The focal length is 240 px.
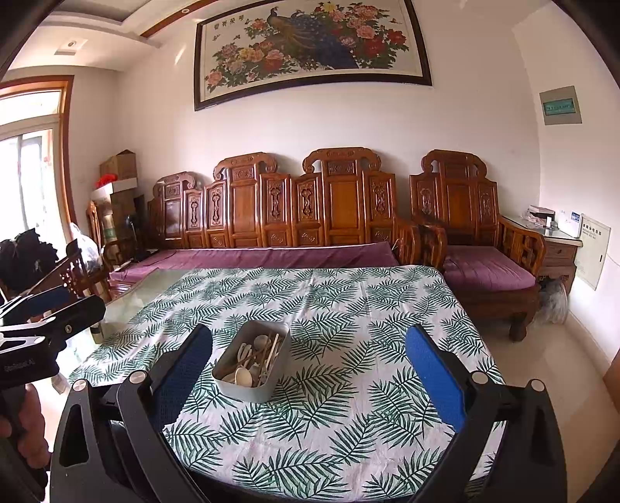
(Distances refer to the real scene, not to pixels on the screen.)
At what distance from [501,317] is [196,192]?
7.369ft

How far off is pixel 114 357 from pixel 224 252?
46.61 inches

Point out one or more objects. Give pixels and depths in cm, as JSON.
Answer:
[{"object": "tin", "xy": [252, 360], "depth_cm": 50.7}]

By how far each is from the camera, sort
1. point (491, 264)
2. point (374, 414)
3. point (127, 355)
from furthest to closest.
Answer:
point (491, 264) > point (127, 355) > point (374, 414)

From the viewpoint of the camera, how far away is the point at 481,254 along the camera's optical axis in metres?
1.170

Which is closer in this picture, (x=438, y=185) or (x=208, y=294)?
(x=208, y=294)

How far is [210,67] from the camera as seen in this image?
1335 mm

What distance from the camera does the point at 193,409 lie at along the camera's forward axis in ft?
1.223

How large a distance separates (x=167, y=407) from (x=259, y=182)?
5.514 ft

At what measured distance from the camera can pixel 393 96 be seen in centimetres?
126.5

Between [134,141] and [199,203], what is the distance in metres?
1.151

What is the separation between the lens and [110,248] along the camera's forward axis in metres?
1.438

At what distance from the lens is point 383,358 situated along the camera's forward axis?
49.1 centimetres

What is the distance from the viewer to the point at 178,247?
5.958ft

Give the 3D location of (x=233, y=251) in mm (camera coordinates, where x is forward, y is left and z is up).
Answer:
(1600, 523, 66)

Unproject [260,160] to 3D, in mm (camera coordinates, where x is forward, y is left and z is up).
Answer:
(1563, 336, 711)

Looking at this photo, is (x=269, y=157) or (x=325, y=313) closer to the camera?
(x=325, y=313)

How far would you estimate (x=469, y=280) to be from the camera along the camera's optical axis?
0.933 meters
